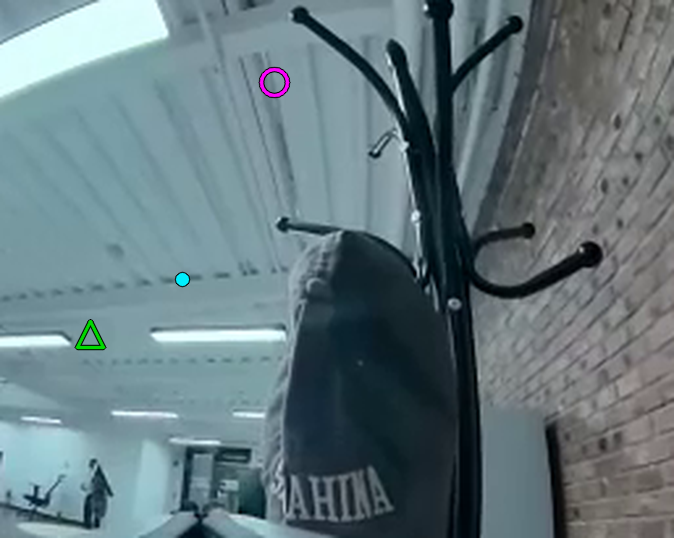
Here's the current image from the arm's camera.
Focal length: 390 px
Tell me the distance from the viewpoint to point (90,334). 11.2 feet.
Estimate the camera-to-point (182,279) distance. 10.4 feet.
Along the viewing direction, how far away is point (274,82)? 6.1 feet.
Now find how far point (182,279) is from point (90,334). 4.3 feet.
